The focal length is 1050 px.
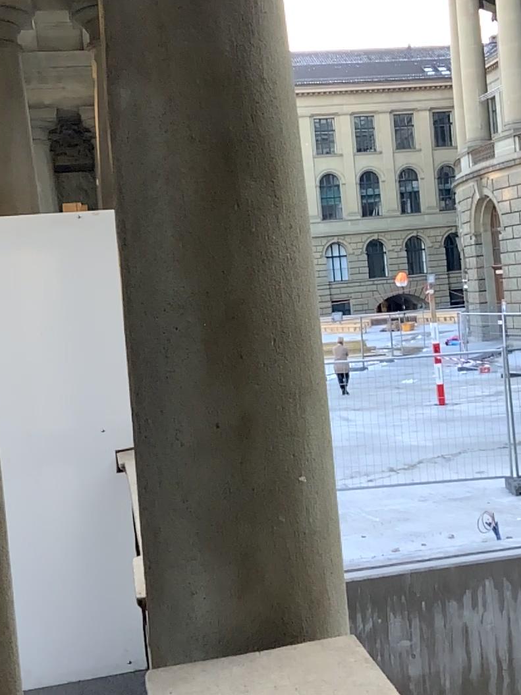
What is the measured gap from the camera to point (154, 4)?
2017mm

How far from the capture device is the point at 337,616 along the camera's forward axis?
2.14 metres

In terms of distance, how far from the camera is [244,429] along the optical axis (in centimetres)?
204

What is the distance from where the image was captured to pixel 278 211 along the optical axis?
6.80ft

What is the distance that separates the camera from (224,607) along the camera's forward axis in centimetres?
205

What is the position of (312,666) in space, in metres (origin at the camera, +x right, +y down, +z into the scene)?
(0.09, 0.55, 1.85)

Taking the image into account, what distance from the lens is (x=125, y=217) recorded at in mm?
2126

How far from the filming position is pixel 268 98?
2081 mm

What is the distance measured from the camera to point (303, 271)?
6.88ft

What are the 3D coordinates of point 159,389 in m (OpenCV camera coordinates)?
(-0.19, 0.08, 2.06)

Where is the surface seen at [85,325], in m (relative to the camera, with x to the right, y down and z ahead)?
(-0.80, -0.10, 4.87)

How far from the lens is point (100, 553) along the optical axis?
4.88m
